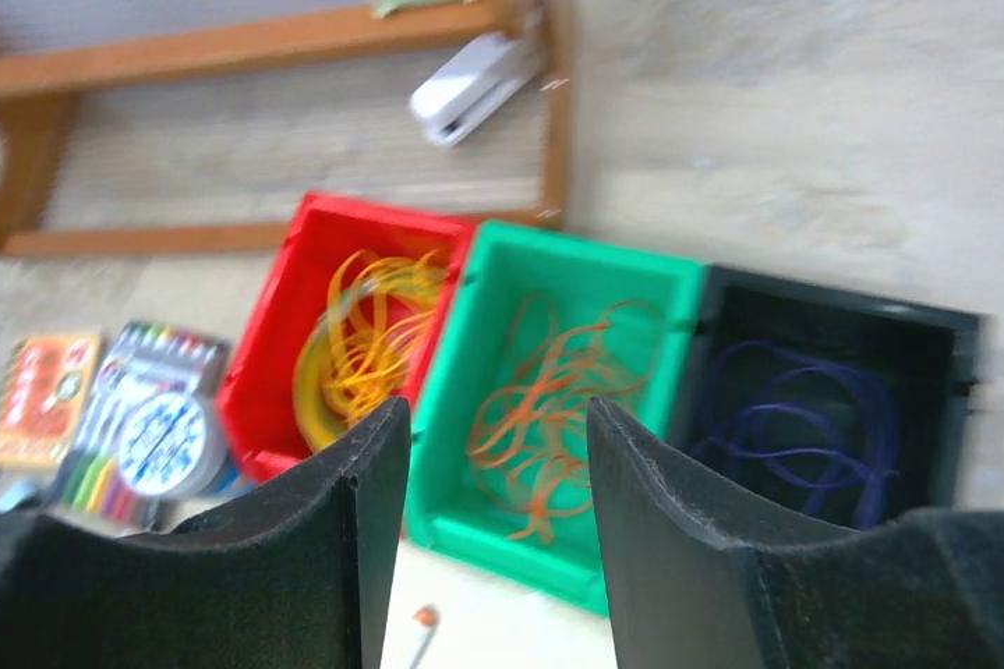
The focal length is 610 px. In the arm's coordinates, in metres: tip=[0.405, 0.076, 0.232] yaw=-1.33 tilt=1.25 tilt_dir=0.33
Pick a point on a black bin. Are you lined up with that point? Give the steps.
Black bin: at (777, 321)
Where the gripper would land if lowered straight down: (602, 492)
Offset right in the image ≈ 0.100 m
Offset up in the image ≈ 0.079 m
Image right, in the arm's axes = (cos(yaw), sin(yaw)) = (cos(-1.33), sin(-1.33)) = (0.238, -0.971)
Image up, in the arm's axes = (-sin(yaw), cos(yaw)) = (0.971, 0.238)
Move = offset right × image right + offset up × image up = 0.100 × (0.238, -0.971) + 0.079 × (0.971, 0.238) = (0.101, -0.078) m
Target = tip + move = (0.405, 0.076) + (0.101, -0.078) = (0.506, -0.002) m
Distance to move = √(0.101² + (-0.078)²) = 0.128 m
Lined up (within 0.02 m)? 0.128 ≥ 0.02, so no
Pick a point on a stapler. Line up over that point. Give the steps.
Stapler: at (494, 66)
Where the gripper would land if lowered straight down: (602, 492)
Offset right in the image ≈ -0.049 m
Offset up in the image ≈ 0.267 m
Image right, in the arm's axes = (cos(yaw), sin(yaw)) = (cos(-1.33), sin(-1.33)) = (0.238, -0.971)
Image up, in the arm's axes = (-sin(yaw), cos(yaw)) = (0.971, 0.238)
Move = offset right × image right + offset up × image up = -0.049 × (0.238, -0.971) + 0.267 × (0.971, 0.238) = (0.248, 0.111) m
Target = tip + move = (0.405, 0.076) + (0.248, 0.111) = (0.653, 0.187) m
Distance to move = √(0.248² + 0.111²) = 0.272 m
Lined up already (within 0.02 m)? 0.272 ≥ 0.02, so no
